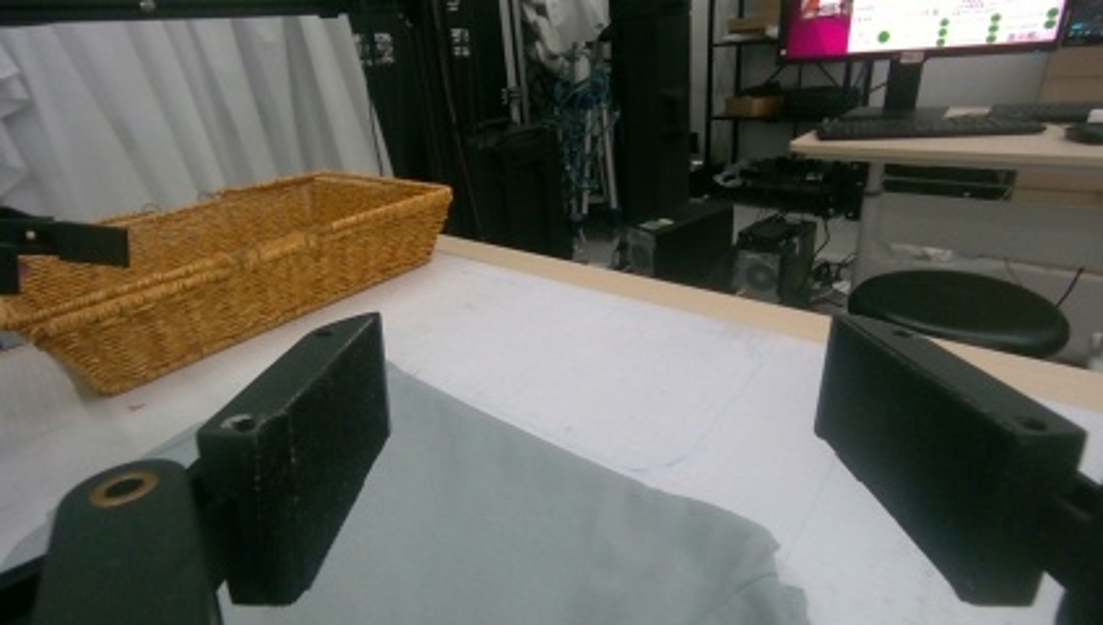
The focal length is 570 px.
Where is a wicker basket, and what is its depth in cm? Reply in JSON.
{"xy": [251, 256], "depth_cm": 49.5}
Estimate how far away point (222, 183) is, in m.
1.78
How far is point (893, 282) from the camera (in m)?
1.05
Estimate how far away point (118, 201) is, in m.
1.62
